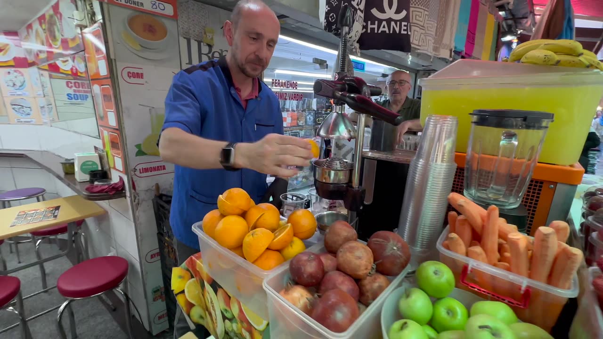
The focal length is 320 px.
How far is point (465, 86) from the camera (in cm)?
87.6
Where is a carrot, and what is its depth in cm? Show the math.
Pixel: (491, 235)
Opposite edges: (490, 264), (491, 205)
Span in pixels = sqrt((491 - 490)^2 + (264 - 205)^2) = 59 px
True span ≈ 11.7 cm
Depth = focal length * true span / span in pixels = 320 * 11.7 / 59 = 63.5 cm
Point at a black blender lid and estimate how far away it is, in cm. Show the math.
Pixel: (515, 115)
Opposite edges: (469, 113), (553, 116)
Span in pixels = sqrt((553 - 469)^2 + (116 - 113)^2) = 84 px
True span ≈ 18.0 cm
Depth = focal length * true span / span in pixels = 320 * 18.0 / 84 = 68.6 cm
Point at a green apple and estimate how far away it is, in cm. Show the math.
Pixel: (487, 328)
Opposite edges: (466, 326), (517, 337)
Span in pixels = sqrt((517 - 466)^2 + (337 - 326)^2) = 52 px
True span ≈ 7.4 cm
Depth = focal length * true span / span in pixels = 320 * 7.4 / 52 = 45.5 cm
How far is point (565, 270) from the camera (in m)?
0.527
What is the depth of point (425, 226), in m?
0.754
